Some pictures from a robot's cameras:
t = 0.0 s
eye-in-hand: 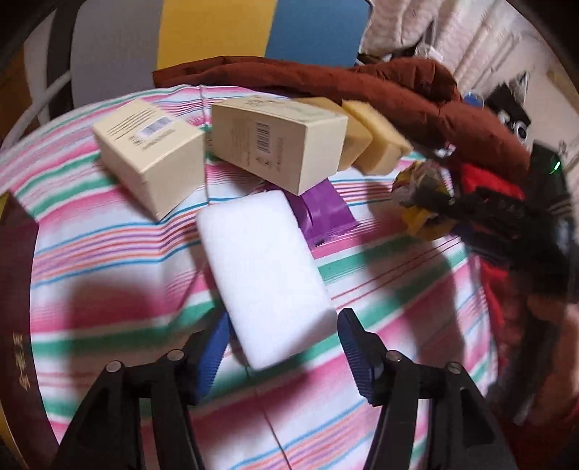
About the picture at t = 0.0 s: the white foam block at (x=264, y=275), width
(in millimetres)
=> 56 mm
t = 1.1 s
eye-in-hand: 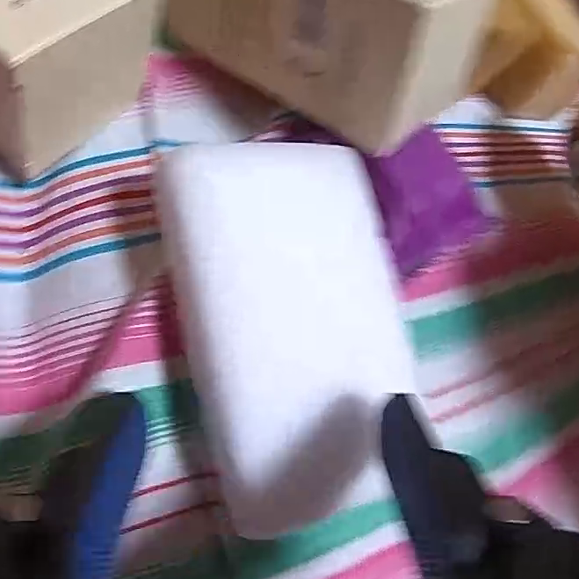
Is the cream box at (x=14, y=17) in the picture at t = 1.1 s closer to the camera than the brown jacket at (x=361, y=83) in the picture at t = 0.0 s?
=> yes
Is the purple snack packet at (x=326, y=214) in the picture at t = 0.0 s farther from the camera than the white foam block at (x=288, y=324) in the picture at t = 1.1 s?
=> yes
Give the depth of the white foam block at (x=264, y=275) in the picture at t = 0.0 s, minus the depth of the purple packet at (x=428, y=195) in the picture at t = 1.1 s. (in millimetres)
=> -41 mm
